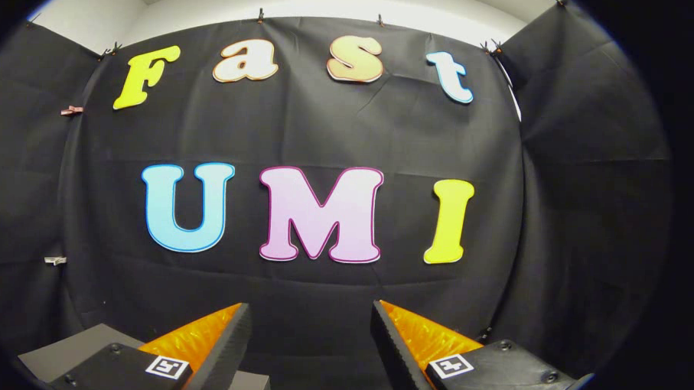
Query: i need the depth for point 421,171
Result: It's roughly 766 millimetres from the lens.
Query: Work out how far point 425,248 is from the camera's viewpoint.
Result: About 742 millimetres from the camera.
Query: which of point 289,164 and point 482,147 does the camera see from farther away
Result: That's point 482,147.
